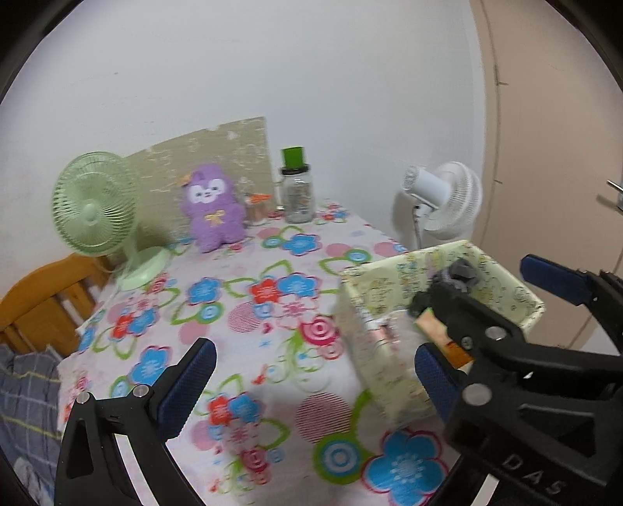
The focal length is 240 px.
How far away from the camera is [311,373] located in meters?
0.264

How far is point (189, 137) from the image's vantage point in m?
0.488

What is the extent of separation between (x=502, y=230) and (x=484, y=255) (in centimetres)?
102.4

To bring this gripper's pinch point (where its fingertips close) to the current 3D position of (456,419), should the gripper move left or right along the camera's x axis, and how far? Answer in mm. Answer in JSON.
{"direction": "right", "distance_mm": 34}

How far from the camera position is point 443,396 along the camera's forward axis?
71mm

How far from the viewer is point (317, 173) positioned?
0.690 meters

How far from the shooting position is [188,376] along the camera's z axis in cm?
8.0

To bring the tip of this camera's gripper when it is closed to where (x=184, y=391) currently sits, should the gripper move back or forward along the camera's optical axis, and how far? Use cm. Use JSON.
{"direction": "back", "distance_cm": 5.6}

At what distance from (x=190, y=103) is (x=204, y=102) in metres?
0.038

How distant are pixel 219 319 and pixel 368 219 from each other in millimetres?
673

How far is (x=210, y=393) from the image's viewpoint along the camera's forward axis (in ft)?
0.805

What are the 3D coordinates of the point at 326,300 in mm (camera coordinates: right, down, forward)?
(19, 43, 363)

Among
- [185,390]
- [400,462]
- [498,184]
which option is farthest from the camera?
[498,184]

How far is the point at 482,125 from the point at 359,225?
97.6 centimetres

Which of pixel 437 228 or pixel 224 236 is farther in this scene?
pixel 437 228

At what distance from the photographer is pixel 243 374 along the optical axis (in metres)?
0.268

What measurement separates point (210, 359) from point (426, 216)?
0.810 metres

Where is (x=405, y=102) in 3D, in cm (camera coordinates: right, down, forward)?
(32.2, -60.0, 64.7)

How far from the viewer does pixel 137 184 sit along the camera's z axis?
13.60 inches

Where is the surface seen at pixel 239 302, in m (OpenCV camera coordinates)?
(-0.121, 0.050, 0.376)

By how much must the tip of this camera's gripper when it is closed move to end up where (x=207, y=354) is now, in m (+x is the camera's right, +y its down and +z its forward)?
(-0.050, 0.004, -0.031)

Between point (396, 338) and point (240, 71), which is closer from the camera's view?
point (396, 338)

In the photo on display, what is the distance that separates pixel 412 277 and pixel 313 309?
150 millimetres

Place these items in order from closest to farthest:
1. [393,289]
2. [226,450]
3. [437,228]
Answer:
[226,450] → [393,289] → [437,228]

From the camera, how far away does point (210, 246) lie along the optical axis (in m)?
0.521

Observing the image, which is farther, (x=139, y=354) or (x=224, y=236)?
(x=224, y=236)

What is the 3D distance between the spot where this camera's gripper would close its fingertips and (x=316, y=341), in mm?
180
